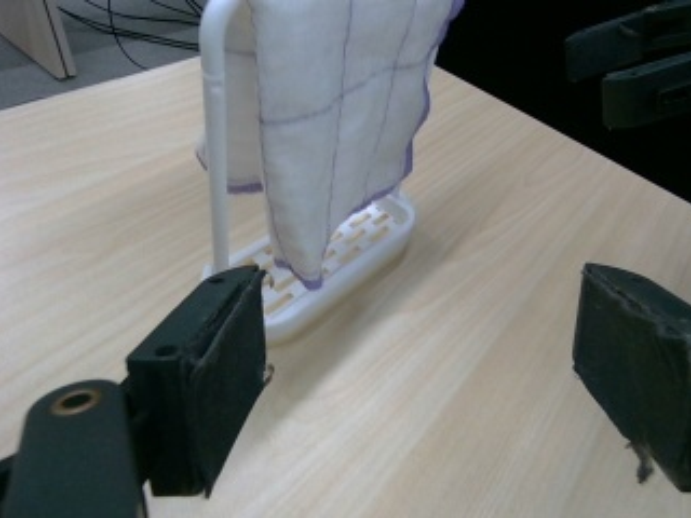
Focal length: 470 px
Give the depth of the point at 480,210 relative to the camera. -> about 15.7 inches
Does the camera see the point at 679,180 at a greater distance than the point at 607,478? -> yes
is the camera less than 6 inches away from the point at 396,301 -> no
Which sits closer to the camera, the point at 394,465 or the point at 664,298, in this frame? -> the point at 664,298
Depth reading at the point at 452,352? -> about 11.8 inches
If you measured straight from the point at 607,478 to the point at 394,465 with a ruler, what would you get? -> about 4.9 inches
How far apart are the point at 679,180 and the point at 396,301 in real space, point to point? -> about 35.6 inches
